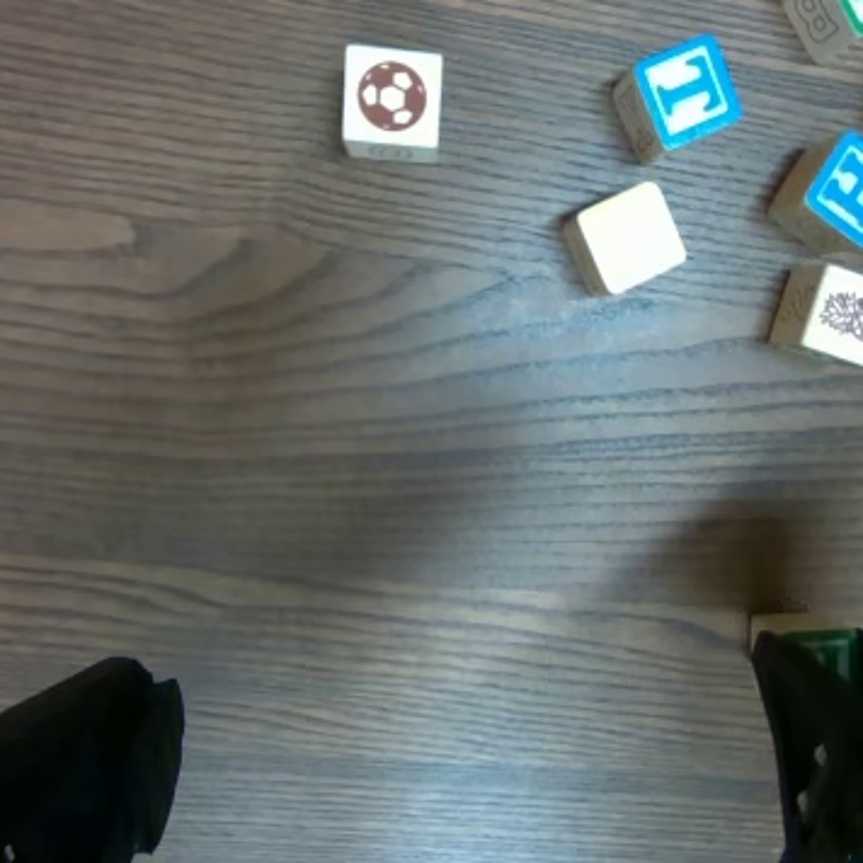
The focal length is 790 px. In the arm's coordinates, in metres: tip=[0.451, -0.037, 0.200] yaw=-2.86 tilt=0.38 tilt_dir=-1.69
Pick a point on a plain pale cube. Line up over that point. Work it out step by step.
Plain pale cube: pixel (621, 233)
Going straight down, the gripper lands at: (453, 460)
Offset right in the picture ≈ 0.054 m
Offset up in the picture ≈ 0.081 m
Picture right, in the arm's axes = (cos(yaw), sin(yaw)) = (cos(-2.86), sin(-2.86)) = (-0.961, -0.278)
Picture up, in the arm's axes = (-sin(yaw), cos(yaw)) = (0.278, -0.961)
Move = offset right * picture right + offset up * picture up = 0.054 * (-0.961, -0.278) + 0.081 * (0.278, -0.961) = (-0.029, -0.093) m
Goal = tip + move = (0.451, -0.037) + (-0.029, -0.093) = (0.422, -0.130) m
Length of the move = sqrt((-0.029)^2 + (-0.093)^2) = 0.097 m
Lined up to begin with (within 0.02 m)? 0.097 >= 0.02, so no
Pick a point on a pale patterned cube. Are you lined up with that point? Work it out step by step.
Pale patterned cube: pixel (837, 304)
Going straight down, the gripper lands at: (453, 460)
Offset right in the picture ≈ 0.134 m
Offset up in the picture ≈ 0.059 m
Picture right, in the arm's axes = (cos(yaw), sin(yaw)) = (cos(-2.86), sin(-2.86)) = (-0.961, -0.278)
Picture up, in the arm's axes = (-sin(yaw), cos(yaw)) = (0.278, -0.961)
Move = offset right * picture right + offset up * picture up = 0.134 * (-0.961, -0.278) + 0.059 * (0.278, -0.961) = (-0.112, -0.094) m
Goal = tip + move = (0.451, -0.037) + (-0.112, -0.094) = (0.339, -0.131) m
Length of the move = sqrt((-0.112)^2 + (-0.094)^2) = 0.146 m
Lined up (within 0.02 m)? 0.146 >= 0.02, so no
